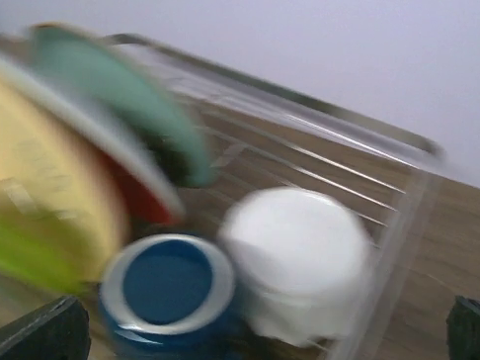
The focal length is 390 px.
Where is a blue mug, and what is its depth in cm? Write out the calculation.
Position in the image: (181, 335)
Edges: (112, 337), (239, 301)
Size in pixels = √((239 − 112)² + (337 − 301)²) = 132 px
Actual size ≈ 7.4 cm
Depth = focal length × actual size / size in pixels = 390 × 7.4 / 132 = 21.9 cm
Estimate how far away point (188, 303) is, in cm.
22.0
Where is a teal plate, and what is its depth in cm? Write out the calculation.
Position in the image: (67, 53)
Edges: (36, 26), (211, 169)
Size in pixels = √((211 − 36)² + (169 − 26)²) = 226 px
Actual size ≈ 17.7 cm
Depth = focal length × actual size / size in pixels = 390 × 17.7 / 226 = 30.5 cm
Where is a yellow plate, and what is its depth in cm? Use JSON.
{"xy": [14, 156], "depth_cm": 30.1}
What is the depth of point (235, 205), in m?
0.434
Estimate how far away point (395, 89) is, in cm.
45.4
